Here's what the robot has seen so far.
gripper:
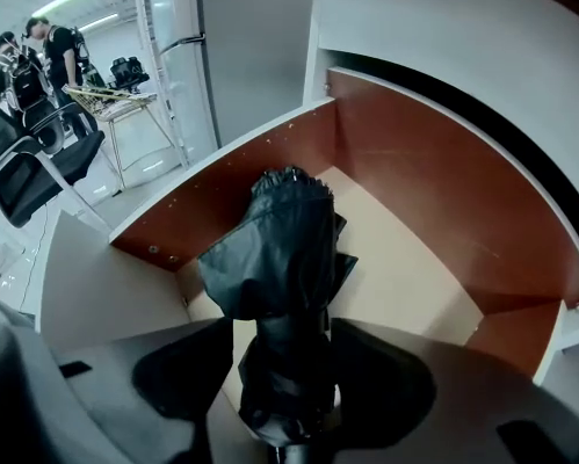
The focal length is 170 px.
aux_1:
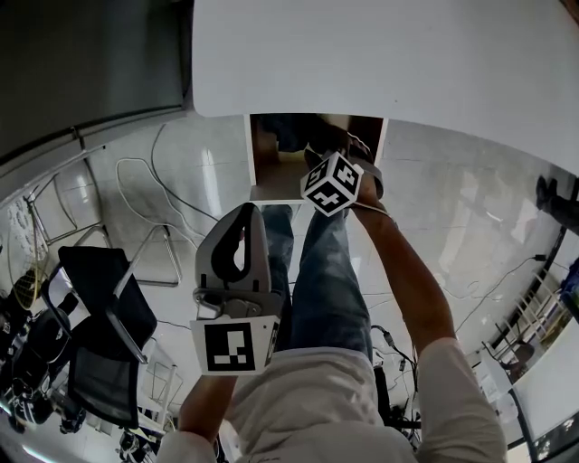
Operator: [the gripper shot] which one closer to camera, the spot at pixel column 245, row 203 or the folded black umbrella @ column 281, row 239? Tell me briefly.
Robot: the folded black umbrella @ column 281, row 239
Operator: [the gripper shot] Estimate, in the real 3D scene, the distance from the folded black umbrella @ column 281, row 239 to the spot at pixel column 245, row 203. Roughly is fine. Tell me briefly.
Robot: Around 4 inches.
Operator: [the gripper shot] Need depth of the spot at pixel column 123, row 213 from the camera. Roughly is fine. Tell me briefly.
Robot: I'd estimate 29 inches.
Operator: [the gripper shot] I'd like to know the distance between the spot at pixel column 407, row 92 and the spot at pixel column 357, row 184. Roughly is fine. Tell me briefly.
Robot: Somewhere around 5 inches.
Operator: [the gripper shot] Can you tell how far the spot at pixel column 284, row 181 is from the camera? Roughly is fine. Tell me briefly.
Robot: Estimated at 6 inches.
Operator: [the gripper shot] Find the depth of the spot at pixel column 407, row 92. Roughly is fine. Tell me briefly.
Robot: Approximately 4 inches.
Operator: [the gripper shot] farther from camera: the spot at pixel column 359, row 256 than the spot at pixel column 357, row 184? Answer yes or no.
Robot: No
